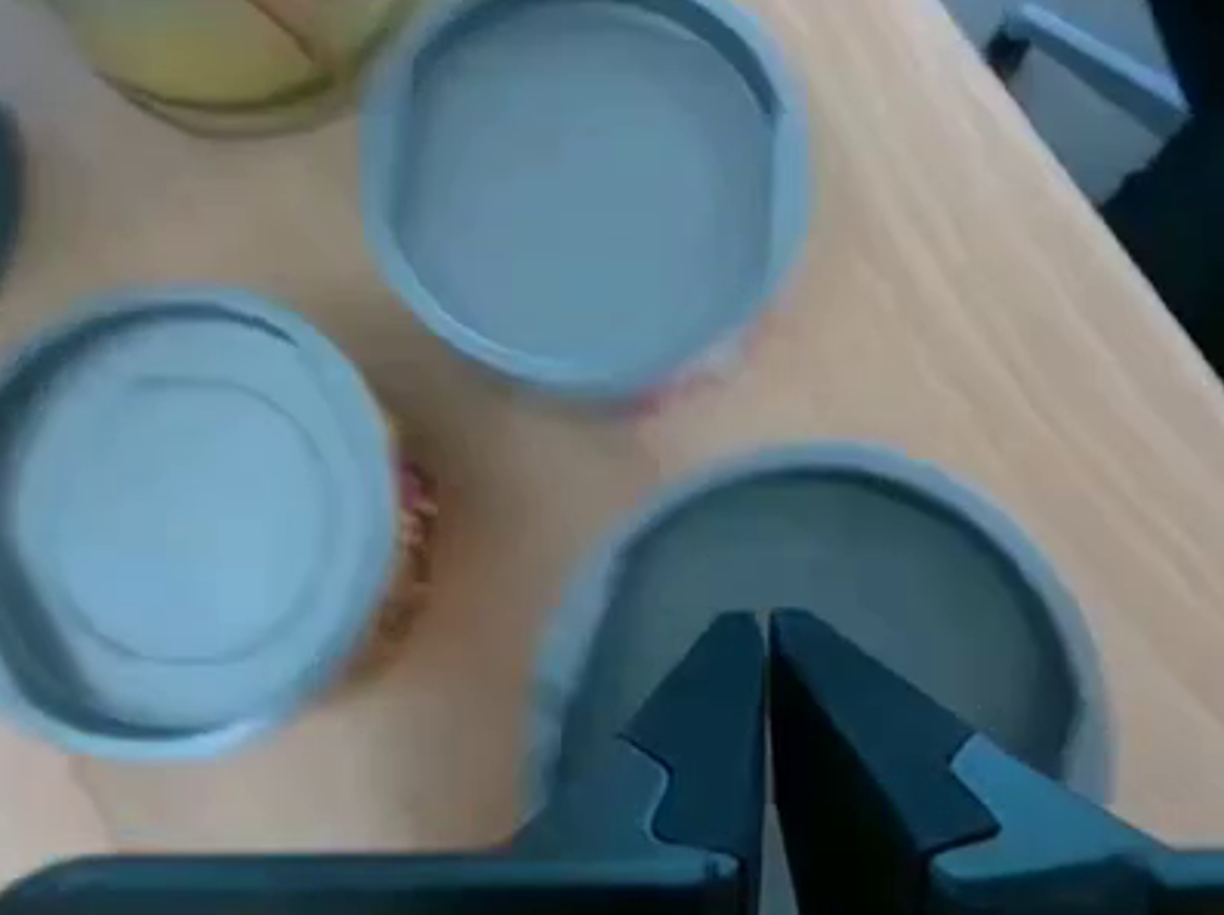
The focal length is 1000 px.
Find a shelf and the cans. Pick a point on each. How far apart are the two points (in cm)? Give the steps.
Shelf: at (1000, 349), depth: about 16.7 cm
Cans: at (584, 180), depth: about 14.7 cm
Gap across the image: about 7.1 cm
Depth gap = 16.7 - 14.7 = 2.0 cm
Distance = sqrt(gap across the image^2 + depth gap^2) = sqrt(7.1^2 + 2.0^2) = 7.4 cm
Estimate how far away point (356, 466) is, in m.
0.137
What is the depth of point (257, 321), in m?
0.138
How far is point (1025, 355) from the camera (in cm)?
16.7
